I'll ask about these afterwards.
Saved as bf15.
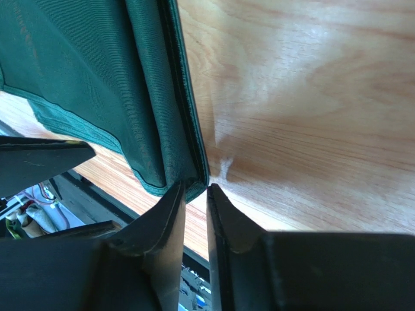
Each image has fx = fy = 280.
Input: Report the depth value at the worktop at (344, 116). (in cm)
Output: 9.0
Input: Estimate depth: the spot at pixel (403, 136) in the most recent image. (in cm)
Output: 8.3
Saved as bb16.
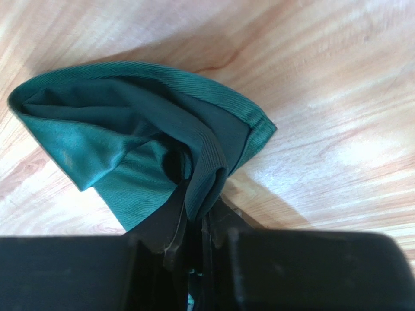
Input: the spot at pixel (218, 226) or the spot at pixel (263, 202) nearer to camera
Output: spot at pixel (218, 226)
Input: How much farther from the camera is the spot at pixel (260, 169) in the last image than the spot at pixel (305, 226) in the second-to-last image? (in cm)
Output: 3.2
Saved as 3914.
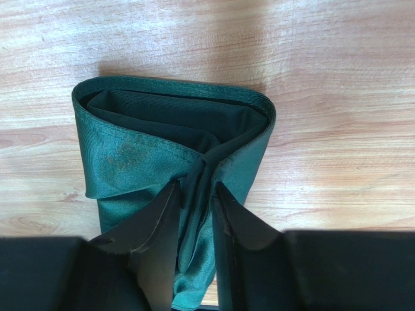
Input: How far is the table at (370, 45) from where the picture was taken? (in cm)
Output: 12.0
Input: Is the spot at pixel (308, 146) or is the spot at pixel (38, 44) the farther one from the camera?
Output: spot at pixel (308, 146)
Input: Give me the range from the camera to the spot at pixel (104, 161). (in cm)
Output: 15.3
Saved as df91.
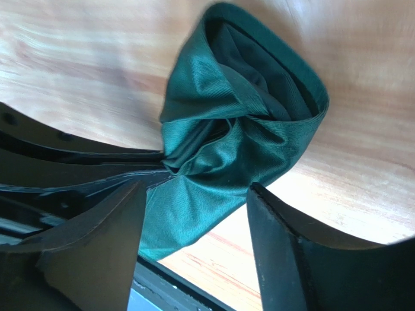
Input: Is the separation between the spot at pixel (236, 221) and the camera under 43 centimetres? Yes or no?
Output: yes
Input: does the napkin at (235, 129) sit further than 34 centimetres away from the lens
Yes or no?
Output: no
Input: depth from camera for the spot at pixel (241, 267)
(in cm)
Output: 26.3
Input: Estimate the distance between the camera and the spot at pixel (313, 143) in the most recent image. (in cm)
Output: 15.1
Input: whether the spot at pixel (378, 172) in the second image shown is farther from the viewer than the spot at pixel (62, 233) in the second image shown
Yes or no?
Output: no
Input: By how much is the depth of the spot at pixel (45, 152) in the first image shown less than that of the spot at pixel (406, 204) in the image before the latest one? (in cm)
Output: 4.3
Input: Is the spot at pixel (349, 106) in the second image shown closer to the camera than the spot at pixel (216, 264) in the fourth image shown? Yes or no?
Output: yes
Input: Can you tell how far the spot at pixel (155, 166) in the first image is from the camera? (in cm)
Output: 16.0
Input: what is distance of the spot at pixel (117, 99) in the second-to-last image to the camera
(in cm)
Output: 14.6
